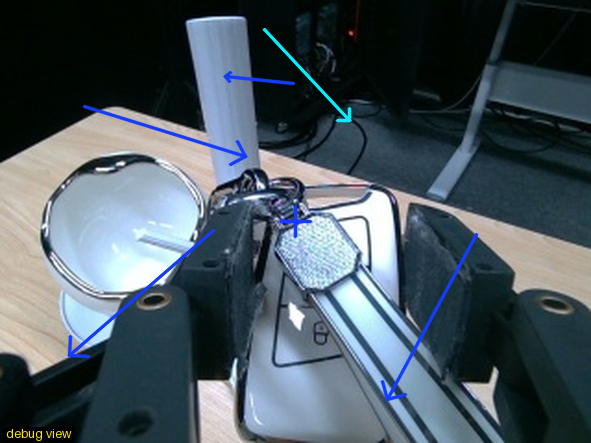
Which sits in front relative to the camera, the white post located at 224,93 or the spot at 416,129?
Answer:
white post located at 224,93
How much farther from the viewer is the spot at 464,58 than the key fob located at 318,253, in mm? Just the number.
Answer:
1715
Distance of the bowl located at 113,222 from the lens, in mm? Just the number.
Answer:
356
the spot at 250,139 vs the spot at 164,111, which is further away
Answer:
spot at 164,111
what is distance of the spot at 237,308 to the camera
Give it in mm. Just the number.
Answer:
82
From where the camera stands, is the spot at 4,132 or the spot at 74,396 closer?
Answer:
spot at 74,396
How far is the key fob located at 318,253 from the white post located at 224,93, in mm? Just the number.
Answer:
77
